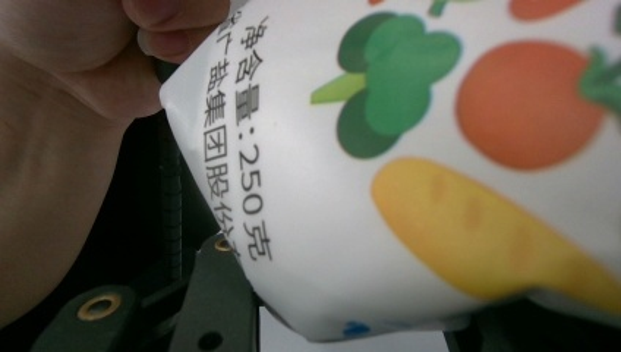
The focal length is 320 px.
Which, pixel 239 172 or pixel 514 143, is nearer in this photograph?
pixel 514 143

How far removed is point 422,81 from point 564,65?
0.018 metres

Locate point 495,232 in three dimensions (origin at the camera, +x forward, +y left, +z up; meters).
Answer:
(0.046, -0.027, -0.008)

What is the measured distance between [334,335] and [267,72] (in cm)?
5.4

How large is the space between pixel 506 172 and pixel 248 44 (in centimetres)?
5.5

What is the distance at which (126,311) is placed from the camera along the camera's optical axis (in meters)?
0.069

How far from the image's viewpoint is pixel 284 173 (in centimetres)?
6.1

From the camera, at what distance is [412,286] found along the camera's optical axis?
0.170 feet

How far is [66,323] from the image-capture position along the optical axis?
6.5cm

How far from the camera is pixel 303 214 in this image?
0.059 meters

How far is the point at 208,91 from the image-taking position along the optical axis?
73 mm

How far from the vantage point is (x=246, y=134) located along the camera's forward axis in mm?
65

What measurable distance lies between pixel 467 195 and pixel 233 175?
44 mm

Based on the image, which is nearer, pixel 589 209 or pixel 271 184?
pixel 589 209

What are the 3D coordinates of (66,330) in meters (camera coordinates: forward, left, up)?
(0.064, 0.049, -0.031)

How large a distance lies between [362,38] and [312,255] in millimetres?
40

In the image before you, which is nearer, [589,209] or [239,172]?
[589,209]

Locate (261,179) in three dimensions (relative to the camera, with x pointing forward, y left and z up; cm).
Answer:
(6.3, 1.0, -0.1)

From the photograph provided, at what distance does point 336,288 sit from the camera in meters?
0.057

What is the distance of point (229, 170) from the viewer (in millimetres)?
67
